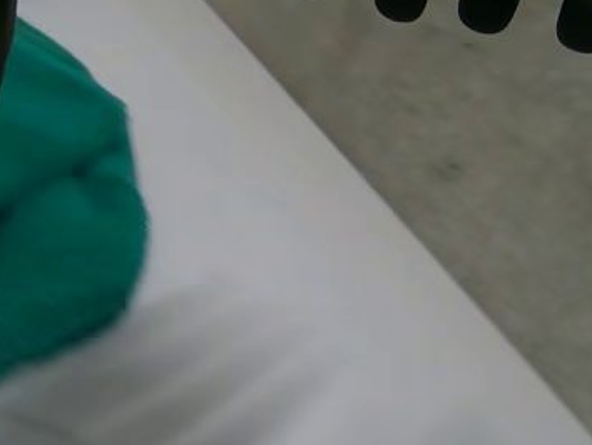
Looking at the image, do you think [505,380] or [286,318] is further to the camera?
[505,380]

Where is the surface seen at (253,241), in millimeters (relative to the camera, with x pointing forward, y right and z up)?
(448, -29, -13)

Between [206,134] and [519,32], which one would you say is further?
[519,32]

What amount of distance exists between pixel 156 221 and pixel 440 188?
376 millimetres

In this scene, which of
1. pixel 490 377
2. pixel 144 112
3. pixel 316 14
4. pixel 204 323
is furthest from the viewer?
pixel 316 14

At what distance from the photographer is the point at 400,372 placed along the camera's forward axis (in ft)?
1.516

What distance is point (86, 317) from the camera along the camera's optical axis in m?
0.279

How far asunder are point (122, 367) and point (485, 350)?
0.407 meters

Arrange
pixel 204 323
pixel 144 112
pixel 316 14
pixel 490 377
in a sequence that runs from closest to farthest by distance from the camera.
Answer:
pixel 204 323 < pixel 144 112 < pixel 490 377 < pixel 316 14

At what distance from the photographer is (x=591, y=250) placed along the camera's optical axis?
2.052ft

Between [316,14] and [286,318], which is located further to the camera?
[316,14]

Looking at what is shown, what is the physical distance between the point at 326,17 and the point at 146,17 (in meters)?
0.202

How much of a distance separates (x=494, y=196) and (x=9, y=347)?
1.695ft

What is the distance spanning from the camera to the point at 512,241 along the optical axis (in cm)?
65.7

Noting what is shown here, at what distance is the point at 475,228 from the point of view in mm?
671

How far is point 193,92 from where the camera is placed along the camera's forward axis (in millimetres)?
552

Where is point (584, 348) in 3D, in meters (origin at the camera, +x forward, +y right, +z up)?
(0.641, 0.281, -0.123)

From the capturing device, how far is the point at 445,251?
688mm

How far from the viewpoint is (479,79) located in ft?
2.130

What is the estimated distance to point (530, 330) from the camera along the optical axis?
2.169 ft

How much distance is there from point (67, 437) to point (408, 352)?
298mm

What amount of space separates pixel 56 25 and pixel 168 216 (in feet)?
0.584

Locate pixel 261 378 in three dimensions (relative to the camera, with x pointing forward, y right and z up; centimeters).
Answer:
(35.3, -1.9, -8.5)
